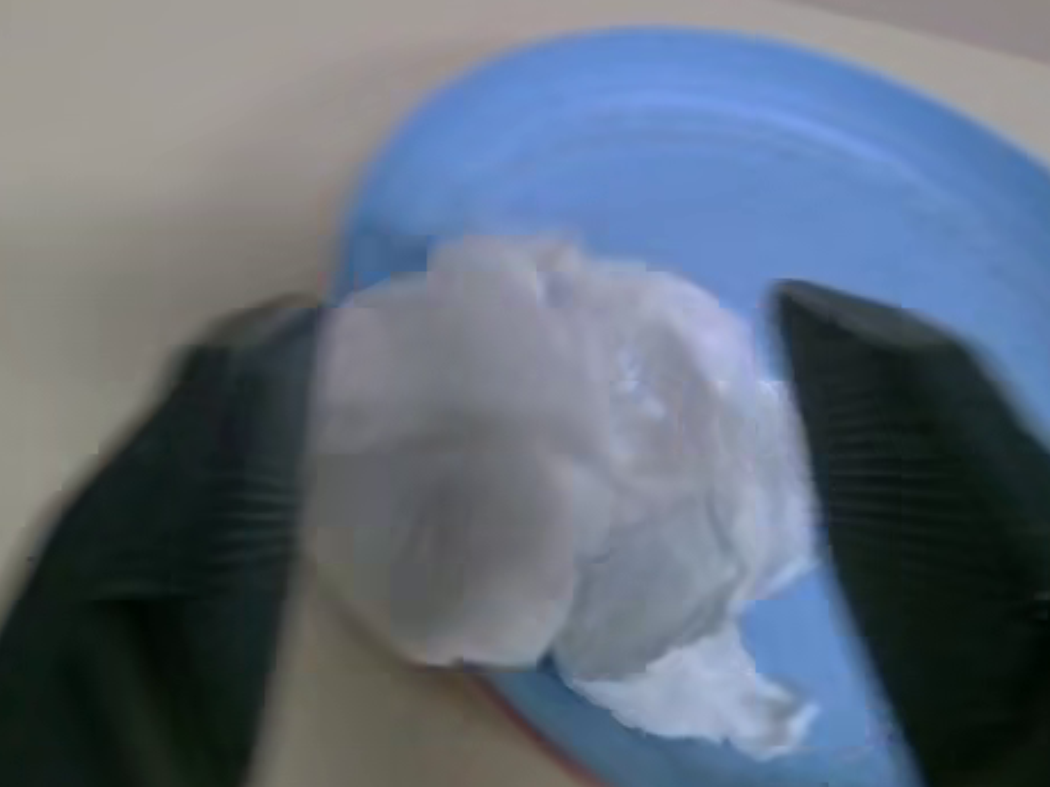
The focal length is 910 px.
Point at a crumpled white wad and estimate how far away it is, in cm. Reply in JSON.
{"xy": [555, 502], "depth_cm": 12.2}
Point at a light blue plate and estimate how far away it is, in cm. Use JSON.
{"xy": [1012, 252], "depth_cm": 22.8}
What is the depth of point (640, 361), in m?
0.140
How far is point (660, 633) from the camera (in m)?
0.129
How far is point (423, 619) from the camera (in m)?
0.117
